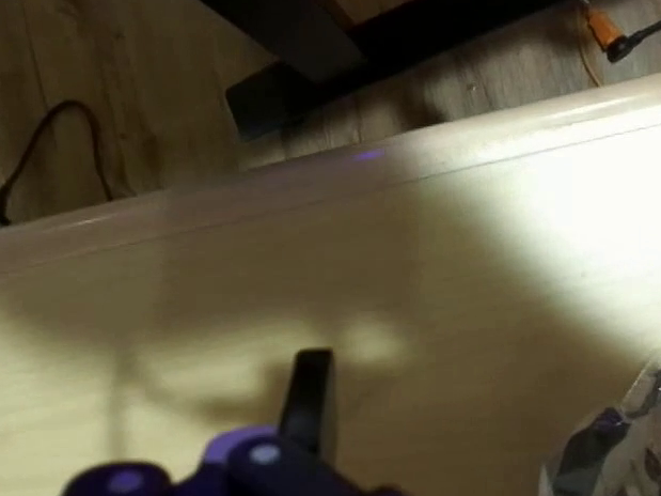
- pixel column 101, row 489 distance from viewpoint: 0.106 meters
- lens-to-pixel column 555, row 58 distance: 1.112 meters
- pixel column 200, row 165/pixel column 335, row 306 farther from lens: Pixel column 200, row 165
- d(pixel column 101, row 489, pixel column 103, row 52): 1.262 meters
